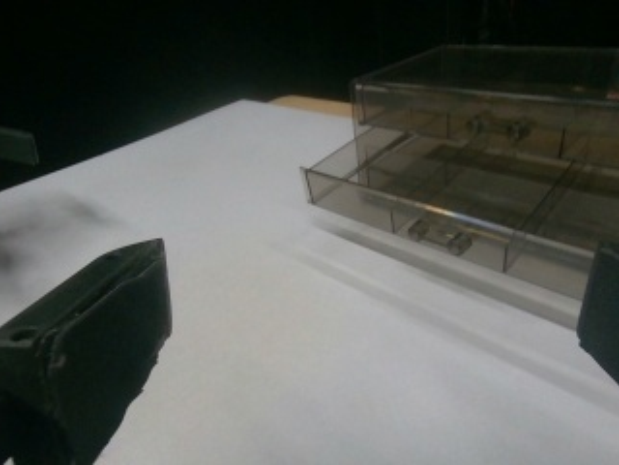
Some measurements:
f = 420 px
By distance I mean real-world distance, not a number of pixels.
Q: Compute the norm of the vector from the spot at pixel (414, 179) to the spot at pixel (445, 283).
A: 87 mm.
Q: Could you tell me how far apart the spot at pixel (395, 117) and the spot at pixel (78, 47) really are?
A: 562 mm.
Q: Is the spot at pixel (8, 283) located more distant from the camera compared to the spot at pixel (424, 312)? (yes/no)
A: Yes.
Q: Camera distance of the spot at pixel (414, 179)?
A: 313 mm.
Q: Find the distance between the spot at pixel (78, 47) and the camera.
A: 640 mm.
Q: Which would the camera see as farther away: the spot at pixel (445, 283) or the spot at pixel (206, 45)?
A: The spot at pixel (206, 45).
